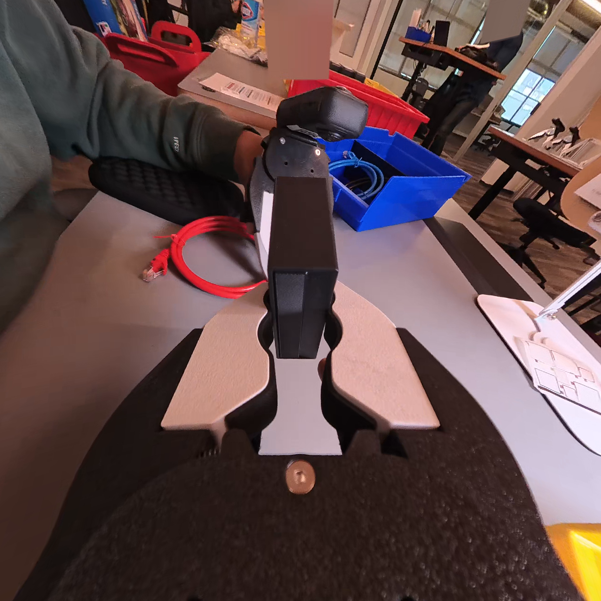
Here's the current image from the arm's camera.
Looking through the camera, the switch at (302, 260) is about 0.085 meters away.
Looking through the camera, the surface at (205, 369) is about 0.077 meters away.
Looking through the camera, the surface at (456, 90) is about 2.828 meters away.
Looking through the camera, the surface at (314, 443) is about 0.192 meters away.
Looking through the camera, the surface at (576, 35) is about 4.049 meters away.
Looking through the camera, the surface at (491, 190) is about 2.097 meters away.
